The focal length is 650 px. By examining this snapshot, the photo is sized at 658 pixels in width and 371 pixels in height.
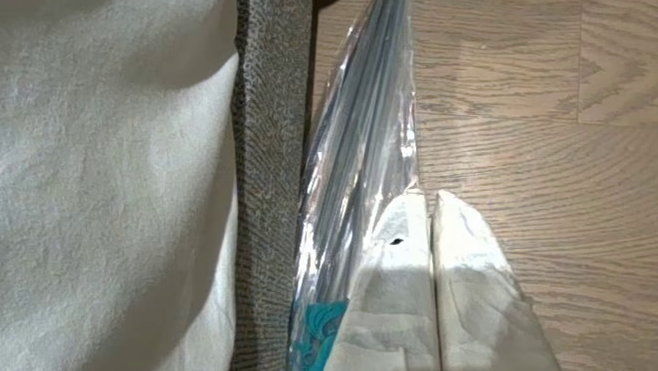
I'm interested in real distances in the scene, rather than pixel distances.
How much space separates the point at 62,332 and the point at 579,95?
0.594 metres

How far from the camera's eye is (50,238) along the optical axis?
0.157 m

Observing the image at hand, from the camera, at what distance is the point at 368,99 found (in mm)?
639

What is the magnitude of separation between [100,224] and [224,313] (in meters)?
0.114

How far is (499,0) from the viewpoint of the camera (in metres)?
0.671

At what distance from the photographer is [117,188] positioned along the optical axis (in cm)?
19.1

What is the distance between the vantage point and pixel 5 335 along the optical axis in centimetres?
13.9

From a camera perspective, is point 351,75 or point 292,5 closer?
point 292,5

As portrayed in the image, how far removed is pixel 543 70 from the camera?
653 millimetres

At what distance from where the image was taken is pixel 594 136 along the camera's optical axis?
635mm

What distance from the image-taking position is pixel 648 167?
0.624 metres

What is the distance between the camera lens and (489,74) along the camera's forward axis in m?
0.657

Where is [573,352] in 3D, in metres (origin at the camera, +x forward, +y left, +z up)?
(0.597, -0.236, -0.160)

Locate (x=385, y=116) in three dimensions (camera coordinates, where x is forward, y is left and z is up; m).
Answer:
(0.633, -0.056, 0.065)

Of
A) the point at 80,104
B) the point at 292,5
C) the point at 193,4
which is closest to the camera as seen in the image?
the point at 80,104

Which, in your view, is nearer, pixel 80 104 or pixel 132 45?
pixel 80 104

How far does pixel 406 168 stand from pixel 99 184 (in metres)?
0.458

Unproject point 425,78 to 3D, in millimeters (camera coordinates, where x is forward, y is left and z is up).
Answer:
(663, -99, 106)

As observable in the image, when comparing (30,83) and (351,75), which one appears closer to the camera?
(30,83)

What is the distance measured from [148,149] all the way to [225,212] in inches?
2.85

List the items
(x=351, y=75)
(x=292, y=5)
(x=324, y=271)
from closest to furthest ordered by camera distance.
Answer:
(x=292, y=5) → (x=324, y=271) → (x=351, y=75)

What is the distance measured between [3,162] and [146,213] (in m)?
0.061

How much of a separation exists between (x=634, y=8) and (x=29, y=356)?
0.671 m
